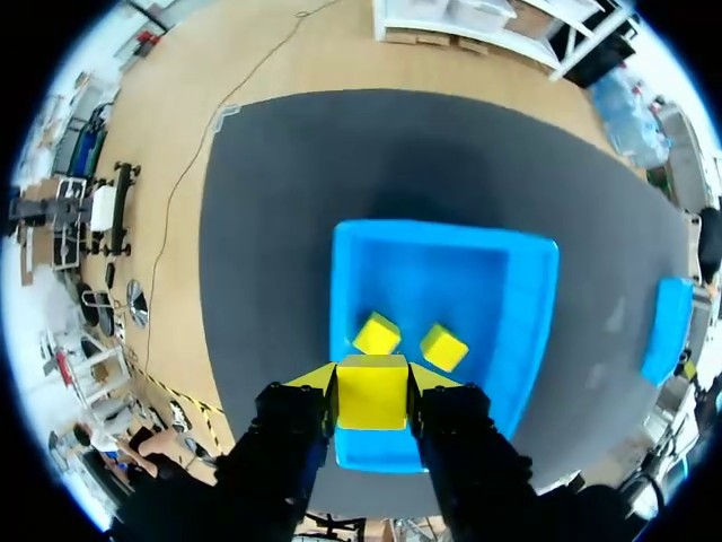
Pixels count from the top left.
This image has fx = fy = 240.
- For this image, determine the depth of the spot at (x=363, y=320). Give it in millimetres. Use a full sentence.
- The camera is separated from the spot at (x=363, y=320) by 224 mm.
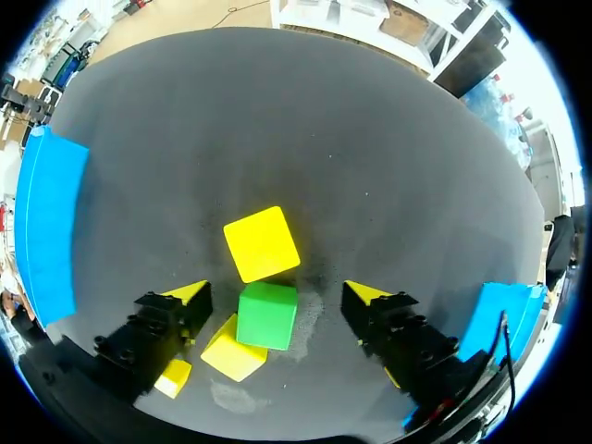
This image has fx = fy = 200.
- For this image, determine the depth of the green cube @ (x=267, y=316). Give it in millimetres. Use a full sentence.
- The camera is separated from the green cube @ (x=267, y=316) by 85 mm.
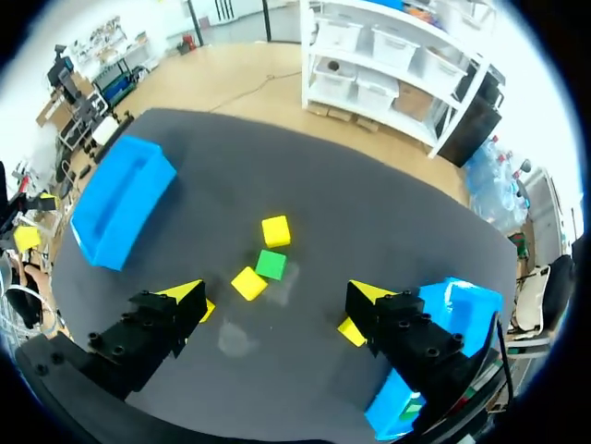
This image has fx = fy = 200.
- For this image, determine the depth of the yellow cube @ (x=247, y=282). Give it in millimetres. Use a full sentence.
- The camera is separated from the yellow cube @ (x=247, y=282) by 214 mm.
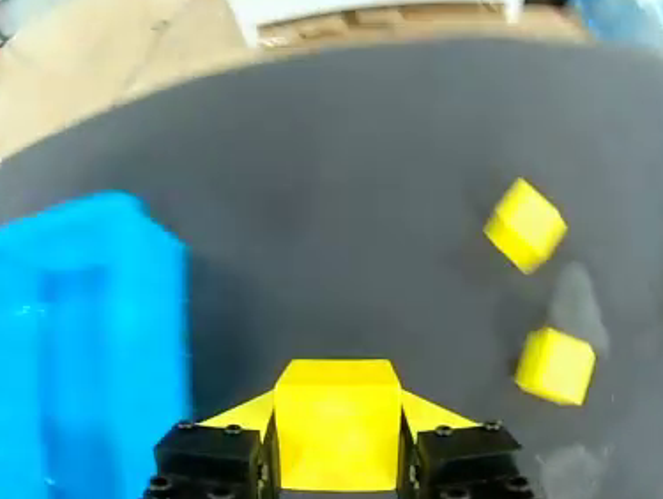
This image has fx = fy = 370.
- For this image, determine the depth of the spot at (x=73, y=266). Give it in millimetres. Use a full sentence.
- The camera is separated from the spot at (x=73, y=266) by 240 mm.
